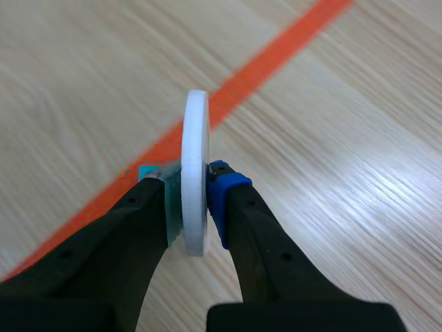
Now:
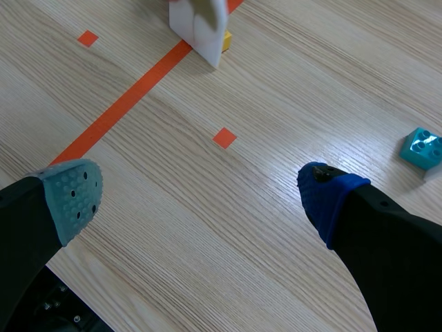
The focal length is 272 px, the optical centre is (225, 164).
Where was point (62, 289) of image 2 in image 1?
out of view
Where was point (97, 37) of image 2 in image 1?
out of view
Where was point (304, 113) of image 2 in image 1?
out of view
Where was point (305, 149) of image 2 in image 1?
out of view
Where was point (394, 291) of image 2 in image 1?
on the gripper
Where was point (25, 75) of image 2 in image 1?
out of view
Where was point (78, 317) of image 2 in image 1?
out of view
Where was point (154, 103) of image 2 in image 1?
out of view
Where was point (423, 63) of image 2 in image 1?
out of view
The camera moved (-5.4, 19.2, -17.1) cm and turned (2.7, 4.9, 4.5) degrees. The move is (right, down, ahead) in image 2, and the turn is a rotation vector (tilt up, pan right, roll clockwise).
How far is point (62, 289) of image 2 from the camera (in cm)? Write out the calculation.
In image 1: out of view, so can't triangulate
Depth by eye: about 24.8 cm
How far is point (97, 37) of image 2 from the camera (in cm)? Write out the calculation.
In image 1: out of view, so can't triangulate
Depth by eye: about 33.8 cm
